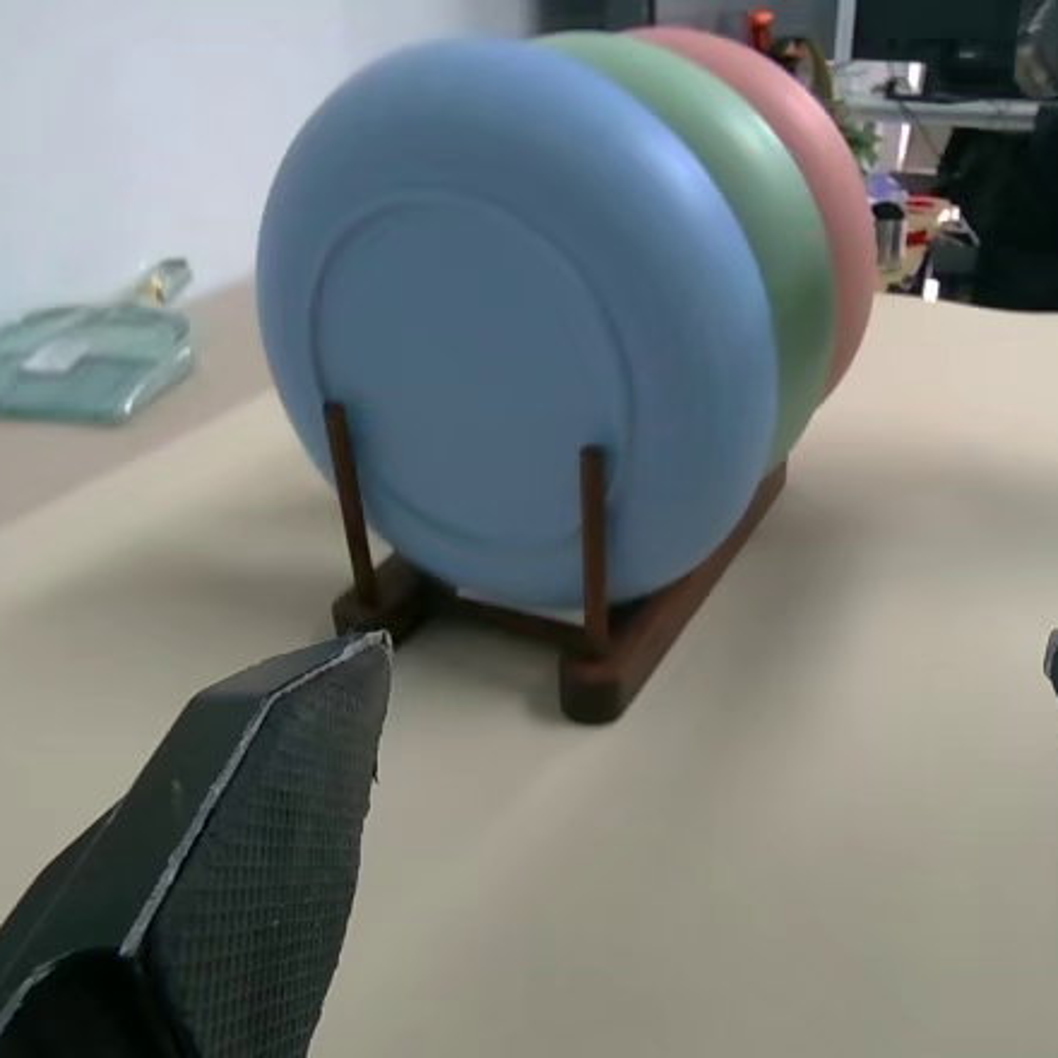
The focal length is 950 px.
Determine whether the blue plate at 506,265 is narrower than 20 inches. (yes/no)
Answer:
yes
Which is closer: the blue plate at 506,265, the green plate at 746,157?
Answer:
I'd say the blue plate.
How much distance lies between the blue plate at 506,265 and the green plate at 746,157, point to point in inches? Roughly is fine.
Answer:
Around 4 inches, point to point.
